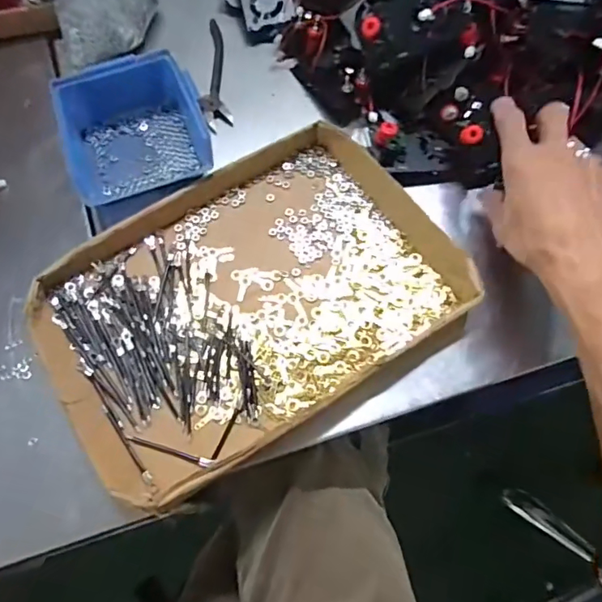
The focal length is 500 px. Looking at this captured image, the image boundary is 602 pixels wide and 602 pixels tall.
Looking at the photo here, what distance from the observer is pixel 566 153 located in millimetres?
409

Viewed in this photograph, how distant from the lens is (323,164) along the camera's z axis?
1.636 feet

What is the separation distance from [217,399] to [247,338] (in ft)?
0.185

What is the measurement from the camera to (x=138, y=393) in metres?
0.399

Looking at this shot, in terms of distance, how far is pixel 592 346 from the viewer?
1.163 ft

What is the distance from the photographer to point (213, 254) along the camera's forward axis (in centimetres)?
45.6

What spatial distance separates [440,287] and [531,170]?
11.4 centimetres

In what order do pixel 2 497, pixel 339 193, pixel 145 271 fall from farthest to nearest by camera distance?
pixel 339 193, pixel 145 271, pixel 2 497

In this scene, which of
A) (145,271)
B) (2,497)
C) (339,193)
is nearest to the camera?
(2,497)

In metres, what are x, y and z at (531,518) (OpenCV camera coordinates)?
(0.452, 0.432, 1.061)

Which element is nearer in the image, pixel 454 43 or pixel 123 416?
pixel 123 416

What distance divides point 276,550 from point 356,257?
264mm

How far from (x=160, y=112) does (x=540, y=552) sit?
3.647 ft

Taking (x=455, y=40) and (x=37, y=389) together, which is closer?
(x=37, y=389)

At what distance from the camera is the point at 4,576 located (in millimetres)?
736

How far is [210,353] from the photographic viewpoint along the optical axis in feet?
1.365

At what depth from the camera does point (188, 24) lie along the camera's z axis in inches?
23.71

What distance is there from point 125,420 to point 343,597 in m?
0.232

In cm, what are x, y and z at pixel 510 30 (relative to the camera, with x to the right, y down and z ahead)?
(18.9, -25.0, 49.0)

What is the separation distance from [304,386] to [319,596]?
0.178m

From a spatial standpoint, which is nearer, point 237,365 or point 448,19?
point 237,365

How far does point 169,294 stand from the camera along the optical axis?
1.425 ft

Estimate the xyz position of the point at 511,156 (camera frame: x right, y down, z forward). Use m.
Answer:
(0.162, -0.114, 0.418)
